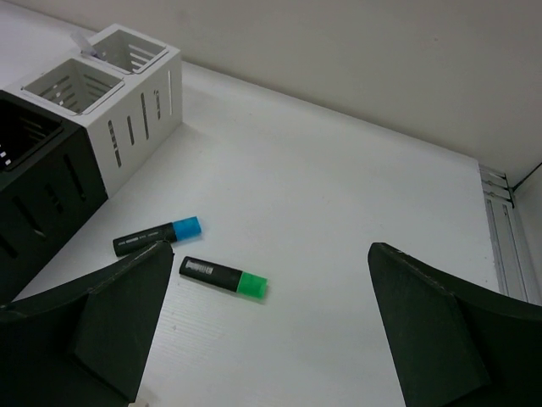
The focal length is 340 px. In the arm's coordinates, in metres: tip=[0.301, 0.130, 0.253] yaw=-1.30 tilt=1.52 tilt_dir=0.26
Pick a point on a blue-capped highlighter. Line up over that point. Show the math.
Blue-capped highlighter: at (183, 229)
Where the gripper would land: (228, 369)
Offset right in the image ≈ -0.071 m
Offset up in the image ≈ 0.156 m
Image right, in the arm's axes = (cos(yaw), sin(yaw)) = (cos(-1.30), sin(-1.30)) = (0.267, -0.964)
Image up, in the arm's axes = (-sin(yaw), cos(yaw)) = (0.964, 0.267)
Move = offset right × image right + offset up × image up = -0.071 × (0.267, -0.964) + 0.156 × (0.964, 0.267) = (0.131, 0.110) m
Target = tip + move = (0.301, 0.130) + (0.131, 0.110) = (0.432, 0.240) m
Distance to move = √(0.131² + 0.110²) = 0.171 m
Lined up before the move (within 0.02 m)? 0.171 ≥ 0.02, so no
